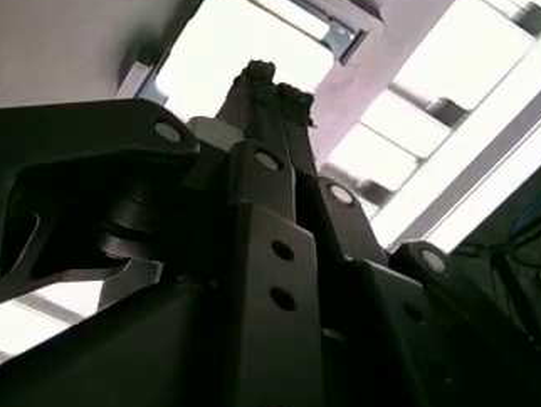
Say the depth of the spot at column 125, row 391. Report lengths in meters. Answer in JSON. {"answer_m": 0.070}
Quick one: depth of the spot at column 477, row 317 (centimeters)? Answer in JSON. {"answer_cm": 11.0}
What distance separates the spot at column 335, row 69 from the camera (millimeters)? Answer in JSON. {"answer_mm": 212}
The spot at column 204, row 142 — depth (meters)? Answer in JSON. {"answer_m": 0.130}
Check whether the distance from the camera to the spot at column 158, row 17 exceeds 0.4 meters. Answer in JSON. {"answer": false}
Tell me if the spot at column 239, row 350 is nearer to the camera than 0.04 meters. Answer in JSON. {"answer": false}
